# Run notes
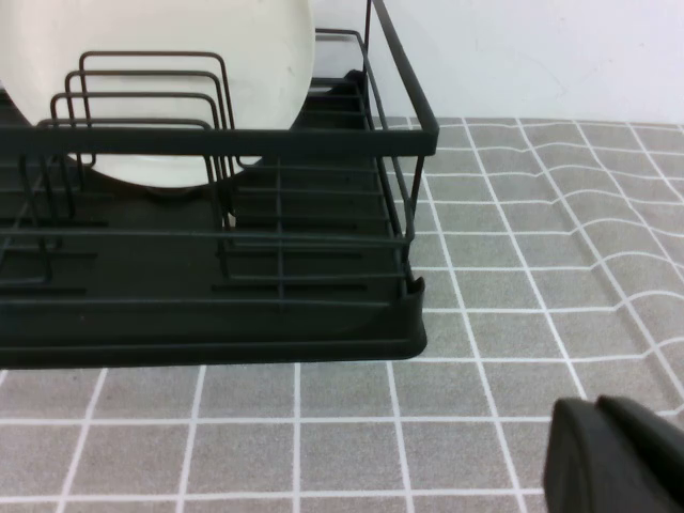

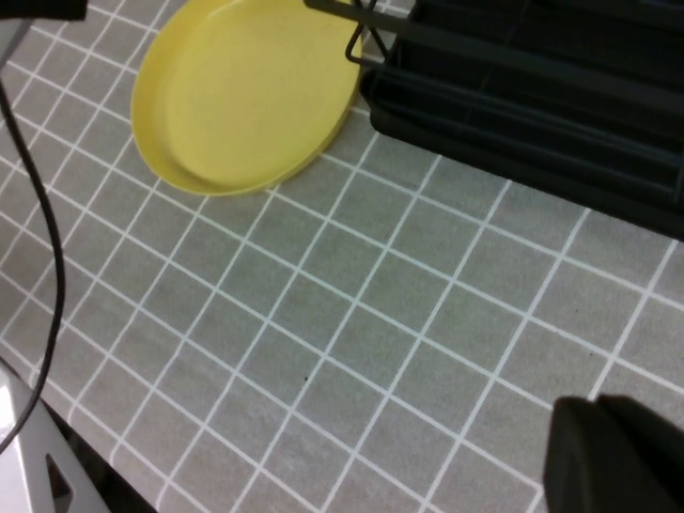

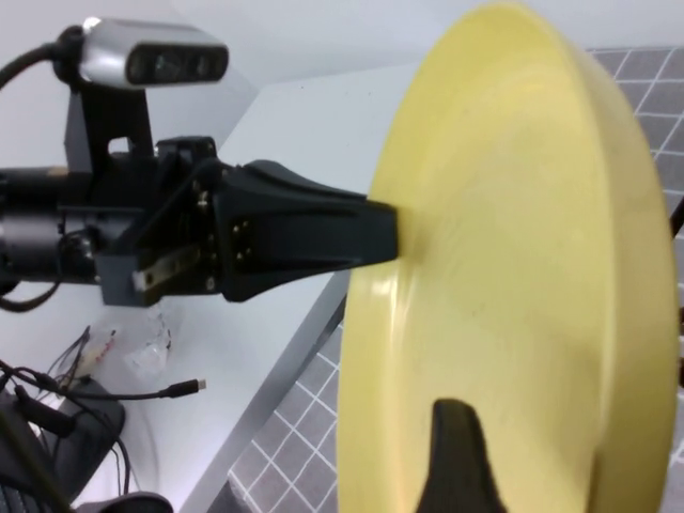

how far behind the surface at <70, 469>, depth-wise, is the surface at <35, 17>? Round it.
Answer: Just about 15 centimetres.
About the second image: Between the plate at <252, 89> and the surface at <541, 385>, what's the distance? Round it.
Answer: About 29 centimetres.
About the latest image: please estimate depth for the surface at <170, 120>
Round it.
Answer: Somewhere near 123 centimetres.
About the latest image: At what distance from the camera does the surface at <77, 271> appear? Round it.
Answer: 26 centimetres from the camera.
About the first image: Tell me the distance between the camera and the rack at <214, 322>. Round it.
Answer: Its depth is about 34 centimetres.
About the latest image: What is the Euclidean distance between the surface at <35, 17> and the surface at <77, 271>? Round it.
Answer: Roughly 97 centimetres in a straight line.
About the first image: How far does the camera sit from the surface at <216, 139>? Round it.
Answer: Maybe 28 centimetres.
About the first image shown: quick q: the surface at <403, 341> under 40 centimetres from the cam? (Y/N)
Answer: Y
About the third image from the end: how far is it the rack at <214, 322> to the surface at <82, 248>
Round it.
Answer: 10 centimetres or so.
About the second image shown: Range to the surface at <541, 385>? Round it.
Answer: 36 centimetres from the camera.
